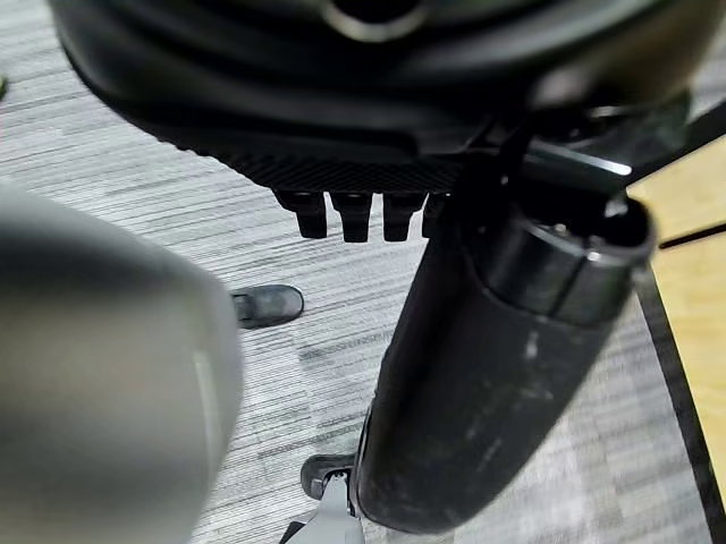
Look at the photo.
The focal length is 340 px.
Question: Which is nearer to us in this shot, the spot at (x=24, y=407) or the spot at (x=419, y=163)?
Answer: the spot at (x=419, y=163)

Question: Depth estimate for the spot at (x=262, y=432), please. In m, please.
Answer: 0.576 m

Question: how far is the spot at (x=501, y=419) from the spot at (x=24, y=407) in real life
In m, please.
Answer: 0.191 m

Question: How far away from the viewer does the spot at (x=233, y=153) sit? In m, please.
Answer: 0.063 m

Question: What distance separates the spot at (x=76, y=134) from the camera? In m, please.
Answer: 0.607 m

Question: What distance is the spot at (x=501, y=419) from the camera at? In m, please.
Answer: 0.061 m

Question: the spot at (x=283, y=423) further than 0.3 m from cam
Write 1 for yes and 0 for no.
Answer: 1

